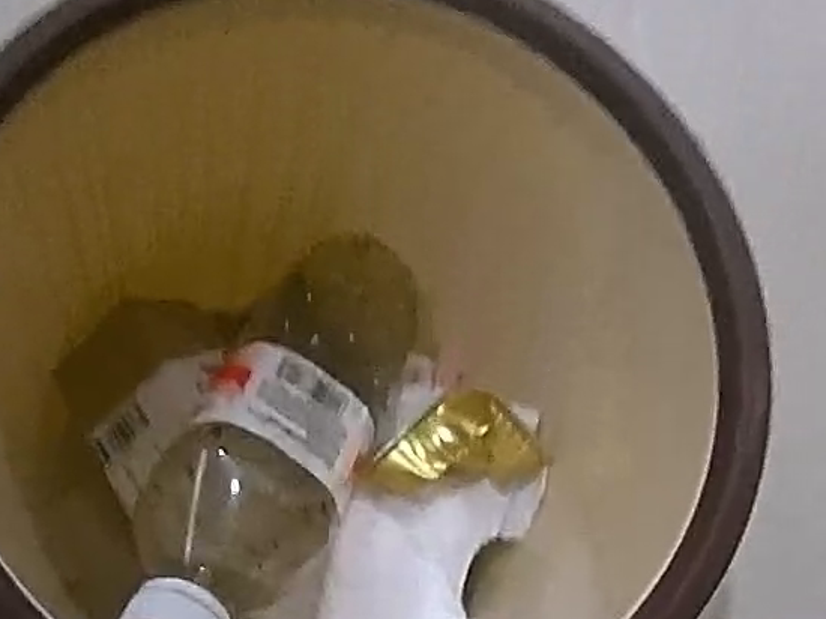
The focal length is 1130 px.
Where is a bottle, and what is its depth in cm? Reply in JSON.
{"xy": [239, 504], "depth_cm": 35.8}
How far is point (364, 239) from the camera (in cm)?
47.4
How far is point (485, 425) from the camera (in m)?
0.421
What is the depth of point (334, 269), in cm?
48.1
